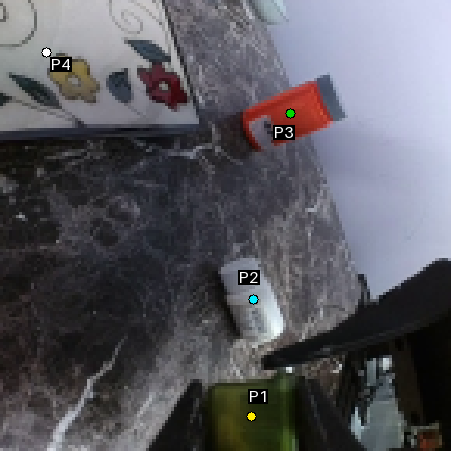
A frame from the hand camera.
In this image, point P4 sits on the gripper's left.
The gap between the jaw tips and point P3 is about 0.295 metres.
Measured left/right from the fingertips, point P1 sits 0.001 metres left.
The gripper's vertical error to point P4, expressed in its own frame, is 0.104 metres up.
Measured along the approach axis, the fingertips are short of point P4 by 0.103 metres.
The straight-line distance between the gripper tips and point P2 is 0.138 metres.
